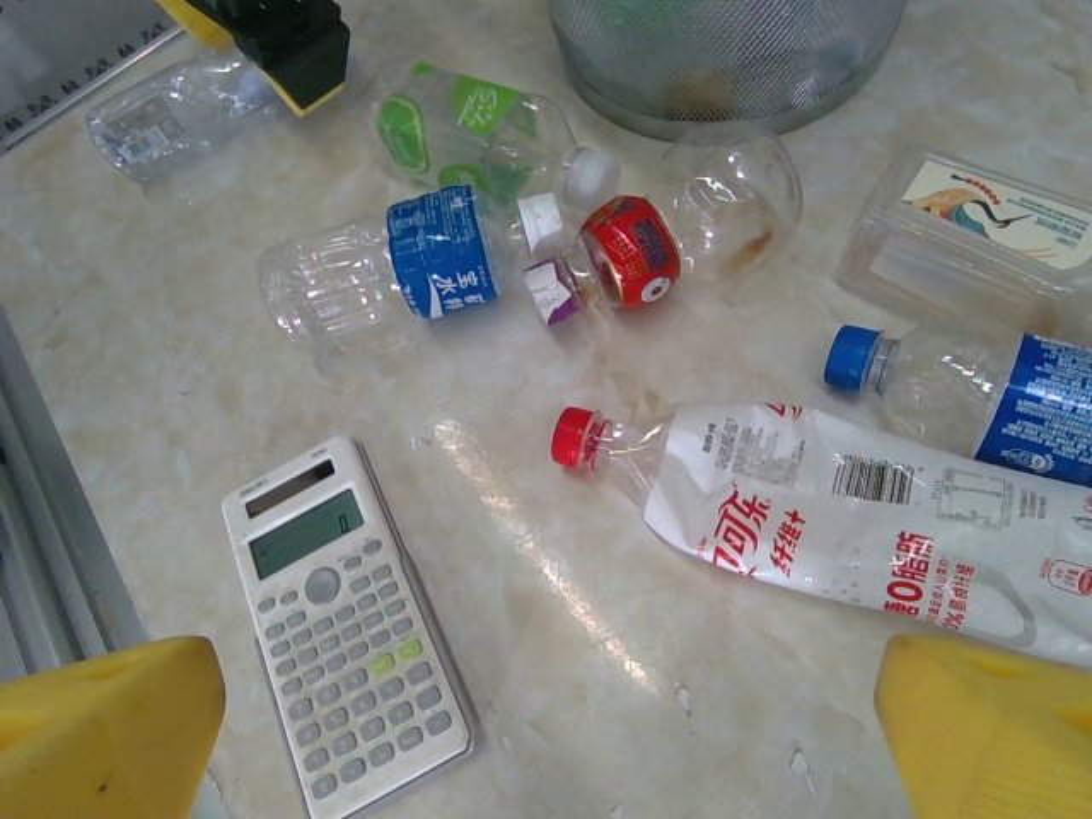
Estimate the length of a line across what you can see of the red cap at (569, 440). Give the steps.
Physical size ≈ 2.8 cm
Edge pixels: (562, 465), (579, 408)
Size in pixels = √((579 - 562)² + (465 - 408)²) = 59 px
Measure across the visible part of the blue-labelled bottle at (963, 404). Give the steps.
Physical size ≈ 5.2 cm
Edge pixels: (952, 451), (982, 332)
Size in pixels = √((982 - 952)² + (451 - 332)²) = 123 px
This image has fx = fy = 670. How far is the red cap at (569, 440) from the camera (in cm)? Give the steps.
Distance from the camera = focal length · physical size / size in pixels = 670 · 2.8 / 59 = 31.8 cm
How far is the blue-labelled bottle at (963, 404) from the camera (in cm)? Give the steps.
Distance from the camera = focal length · physical size / size in pixels = 670 · 5.2 / 123 = 28.3 cm
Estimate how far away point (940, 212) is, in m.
0.294
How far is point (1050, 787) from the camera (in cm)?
6.4
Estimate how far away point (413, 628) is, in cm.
30.8
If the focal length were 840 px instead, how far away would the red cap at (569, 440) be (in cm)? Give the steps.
Distance from the camera = focal length · physical size / size in pixels = 840 · 2.8 / 59 = 39.9 cm
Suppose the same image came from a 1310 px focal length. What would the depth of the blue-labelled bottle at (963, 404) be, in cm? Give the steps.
Distance from the camera = focal length · physical size / size in pixels = 1310 · 5.2 / 123 = 55.4 cm
